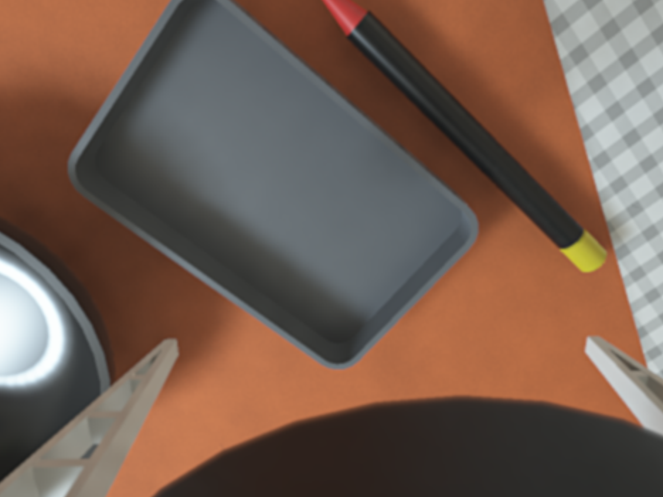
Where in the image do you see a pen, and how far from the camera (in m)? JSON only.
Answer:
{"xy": [461, 126], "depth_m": 0.165}

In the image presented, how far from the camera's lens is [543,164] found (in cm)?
17.9

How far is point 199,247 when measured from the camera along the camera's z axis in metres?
0.187

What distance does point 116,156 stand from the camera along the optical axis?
0.580ft

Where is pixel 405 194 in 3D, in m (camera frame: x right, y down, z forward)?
(0.024, -0.018, 0.180)

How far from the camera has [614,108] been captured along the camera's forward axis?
17.3 cm

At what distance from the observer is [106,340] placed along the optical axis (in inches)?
6.67

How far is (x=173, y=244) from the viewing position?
0.580 ft

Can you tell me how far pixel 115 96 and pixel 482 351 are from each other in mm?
151

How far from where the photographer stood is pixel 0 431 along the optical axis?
0.205 metres

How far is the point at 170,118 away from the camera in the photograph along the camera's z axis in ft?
0.566

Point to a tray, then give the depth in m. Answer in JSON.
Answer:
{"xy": [268, 181], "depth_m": 0.179}

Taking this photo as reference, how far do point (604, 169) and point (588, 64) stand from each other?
1.34 inches

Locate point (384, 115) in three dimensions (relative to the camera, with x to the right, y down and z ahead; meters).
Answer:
(0.017, -0.042, 0.174)

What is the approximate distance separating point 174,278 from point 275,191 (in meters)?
0.050

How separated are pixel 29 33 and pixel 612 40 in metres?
0.176
